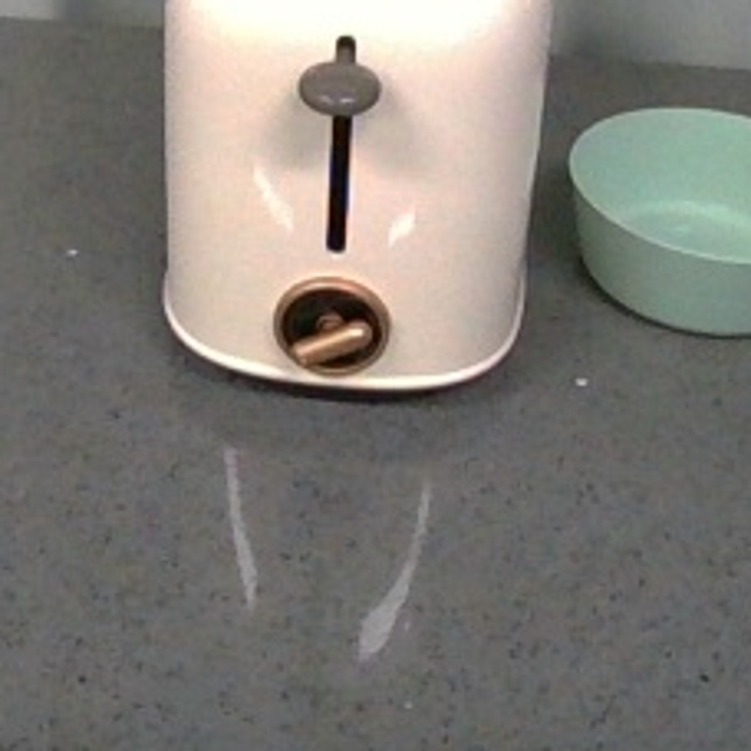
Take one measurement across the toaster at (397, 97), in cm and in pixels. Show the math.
Actual size ≈ 12.1 cm
Edge pixels: (166, 97), (541, 97)
Apparent size = 541 - 166 = 375 px
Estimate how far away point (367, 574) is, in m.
0.41
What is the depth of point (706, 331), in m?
0.51
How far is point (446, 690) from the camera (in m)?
0.37
